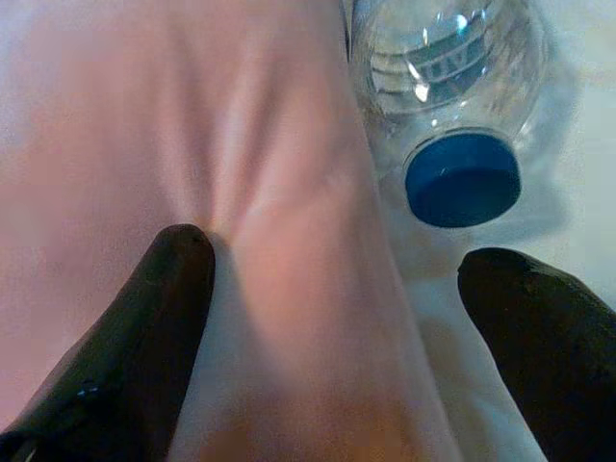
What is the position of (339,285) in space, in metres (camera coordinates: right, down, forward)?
(0.008, 0.013, 0.090)

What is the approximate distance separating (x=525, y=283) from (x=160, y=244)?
2.99 inches

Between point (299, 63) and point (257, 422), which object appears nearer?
point (257, 422)

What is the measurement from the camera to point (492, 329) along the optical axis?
88 millimetres

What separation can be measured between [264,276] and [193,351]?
0.023m

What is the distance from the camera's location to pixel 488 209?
11.9cm

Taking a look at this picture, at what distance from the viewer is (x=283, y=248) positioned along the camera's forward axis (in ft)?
0.315

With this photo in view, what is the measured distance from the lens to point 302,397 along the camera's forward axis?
82 millimetres

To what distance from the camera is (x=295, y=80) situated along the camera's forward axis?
0.364ft

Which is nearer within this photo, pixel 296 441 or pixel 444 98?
pixel 296 441

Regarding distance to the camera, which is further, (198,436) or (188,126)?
(188,126)

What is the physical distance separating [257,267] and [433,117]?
81mm

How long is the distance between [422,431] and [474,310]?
3.1 cm

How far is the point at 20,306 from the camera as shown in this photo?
0.294 feet

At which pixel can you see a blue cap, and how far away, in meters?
(463,178), 0.108 meters

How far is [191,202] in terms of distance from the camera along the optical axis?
0.103m

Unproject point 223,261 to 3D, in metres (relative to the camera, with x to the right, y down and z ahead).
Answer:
(-0.021, 0.008, 0.098)

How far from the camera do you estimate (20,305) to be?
9.0cm
